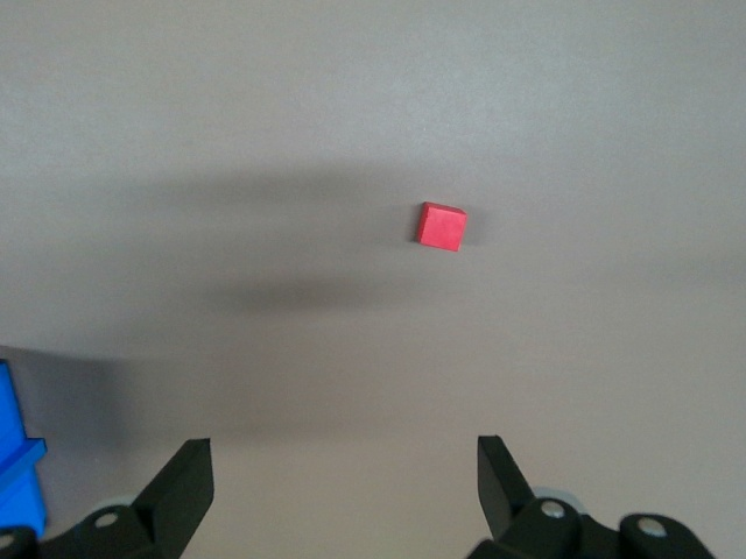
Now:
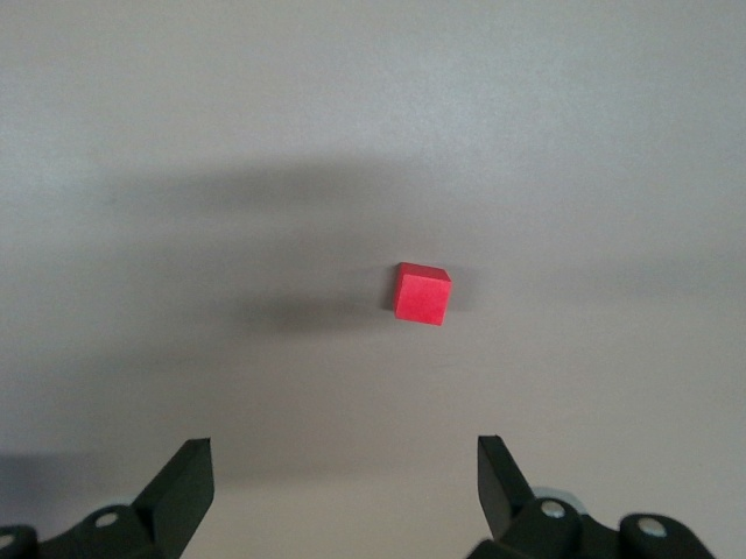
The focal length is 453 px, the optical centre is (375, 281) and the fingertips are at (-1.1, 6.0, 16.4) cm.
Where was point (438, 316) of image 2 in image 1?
[455, 243]
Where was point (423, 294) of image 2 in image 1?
[442, 224]
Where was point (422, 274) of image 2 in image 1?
[442, 209]
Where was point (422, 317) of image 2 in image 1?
[442, 243]
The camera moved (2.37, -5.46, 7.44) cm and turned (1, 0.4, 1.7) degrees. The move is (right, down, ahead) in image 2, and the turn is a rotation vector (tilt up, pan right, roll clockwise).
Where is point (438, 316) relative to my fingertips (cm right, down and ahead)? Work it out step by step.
In image 1: (455, 243)
Lens distortion: small
With the camera's turn undone = (455, 243) rotated by (-1, -0.4, -1.7) degrees = (451, 249)
Parallax in y = 249 - 316 = -67 px
Pixels from centre = 249 - 281 = -32 px
Depth = (focal length * move down - pixels from centre * move ahead) / parallax = (453 * (-5.46) - (-32) * 7.44) / (-67) = (-2473.38 - (-238.08)) / (-67) = -2235.3 / (-67) = 33.4 cm
Right of the camera = (x - centre x) * depth / focal length = (438 - 375) * 33.4 / 453 = 4.6 cm
Down from the camera = (y - centre y) * depth / focal length = (316 - 281) * 33.4 / 453 = 2.6 cm
From the fingertips = (right, down, depth) - fingertips = (4.6, 2.6, 33.4) - (-1.1, 6.0, 16.4) = (5.7, -3.4, 17.0) cm
Would closing now pinch that exact spot? no
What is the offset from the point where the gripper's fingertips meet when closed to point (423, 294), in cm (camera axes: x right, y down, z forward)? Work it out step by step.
In image 1: (442, 224)
Lens distortion: small
With the camera's turn undone = (442, 224) rotated by (-1, -0.4, -1.7) degrees = (437, 230)
Parallax in y = 230 - 294 = -64 px
Pixels from centre = 230 - 281 = -51 px
Depth = (focal length * move down - pixels from centre * move ahead) / parallax = (453 * (-5.46) - (-51) * 7.44) / (-64) = (-2473.38 - (-379.44)) / (-64) = -2093.94 / (-64) = 32.7 cm
Right of the camera = (x - centre x) * depth / focal length = (423 - 375) * 32.7 / 453 = 3.5 cm
Down from the camera = (y - centre y) * depth / focal length = (294 - 281) * 32.7 / 453 = 0.9 cm
From the fingertips = (right, down, depth) - fingertips = (3.5, 0.9, 32.7) - (-1.1, 6.0, 16.4) = (4.6, -5.1, 16.3) cm
Would closing now pinch that exact spot? no
